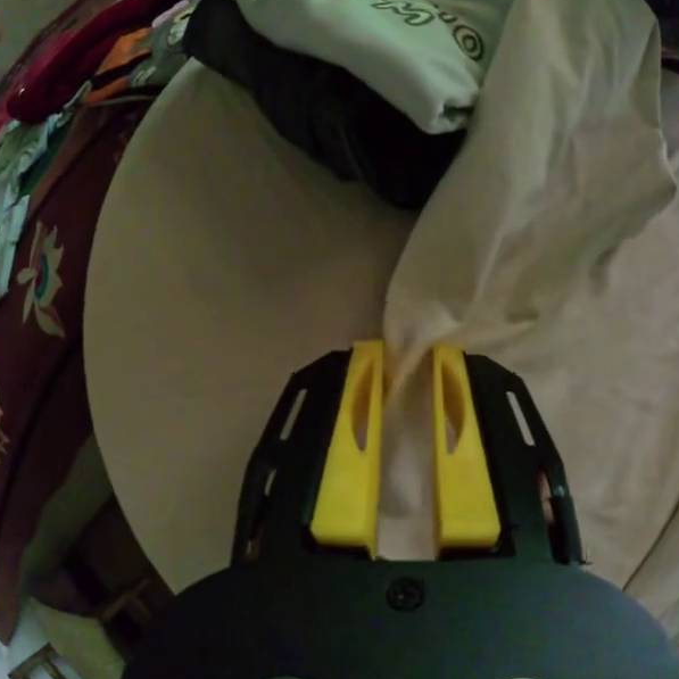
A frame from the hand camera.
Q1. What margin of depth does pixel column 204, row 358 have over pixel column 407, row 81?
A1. About 0.089 metres further away.

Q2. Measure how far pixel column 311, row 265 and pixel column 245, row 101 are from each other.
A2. Close to 0.146 metres.

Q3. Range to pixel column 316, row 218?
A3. About 0.174 metres from the camera.

